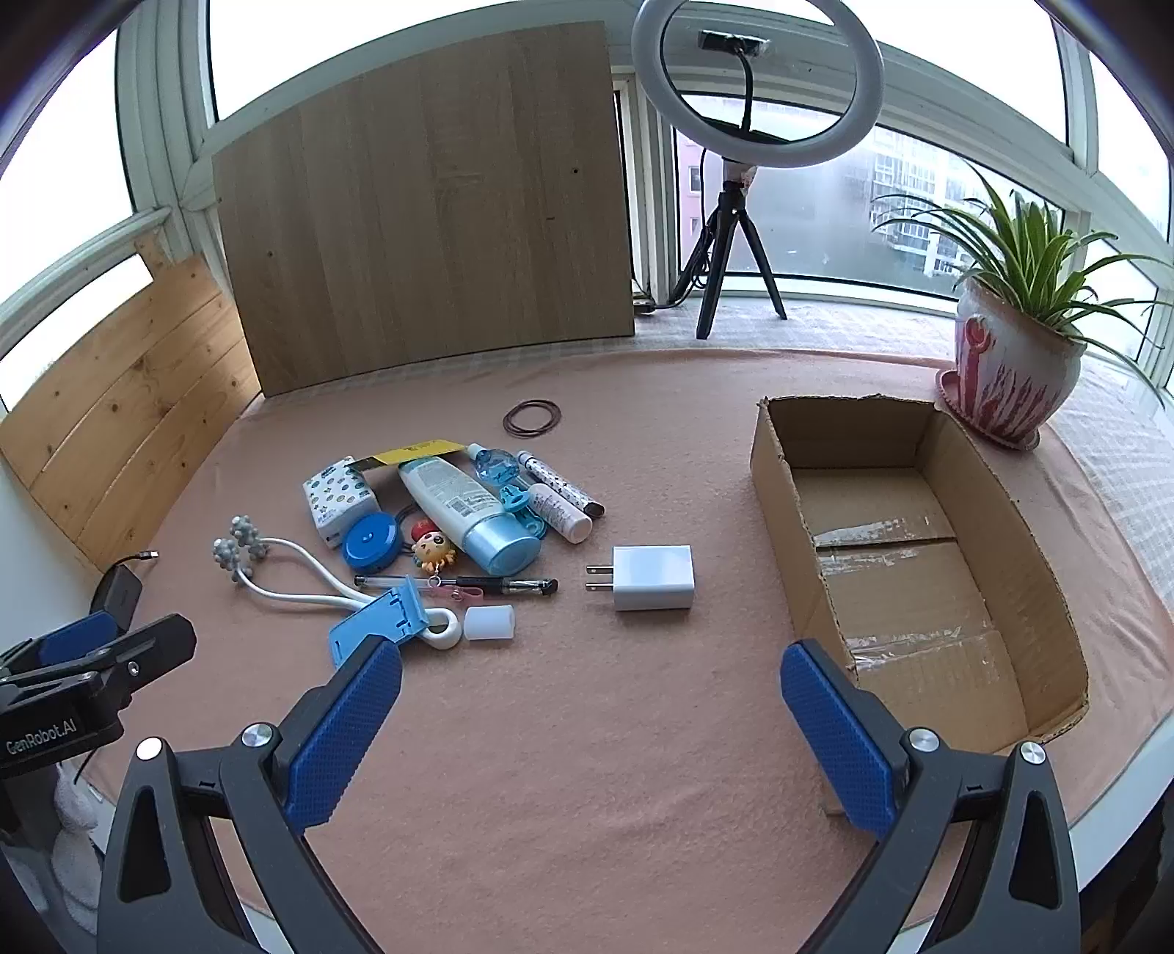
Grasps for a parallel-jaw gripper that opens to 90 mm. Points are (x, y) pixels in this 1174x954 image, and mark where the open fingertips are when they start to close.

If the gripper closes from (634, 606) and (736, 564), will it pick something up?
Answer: No

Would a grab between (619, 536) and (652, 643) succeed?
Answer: Yes

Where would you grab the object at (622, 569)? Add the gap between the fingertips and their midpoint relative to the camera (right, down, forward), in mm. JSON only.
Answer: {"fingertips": [[599, 588], [704, 574]], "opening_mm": 64, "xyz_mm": [38, 43, 269]}

